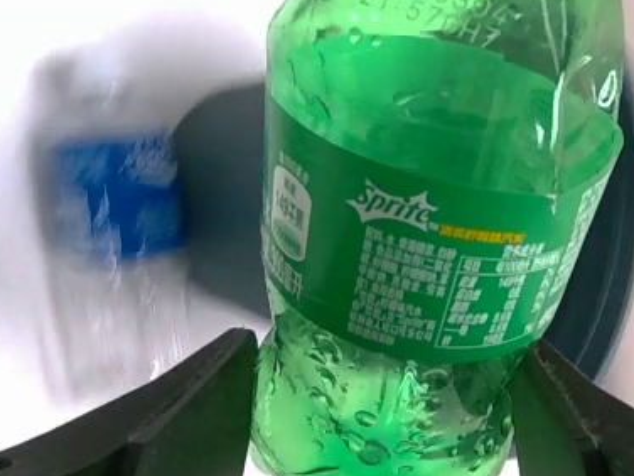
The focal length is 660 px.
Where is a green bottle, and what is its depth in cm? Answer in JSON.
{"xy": [444, 46], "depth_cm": 10.1}
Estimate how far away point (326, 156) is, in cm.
10.2
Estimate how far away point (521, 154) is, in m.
0.100
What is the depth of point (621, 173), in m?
0.403
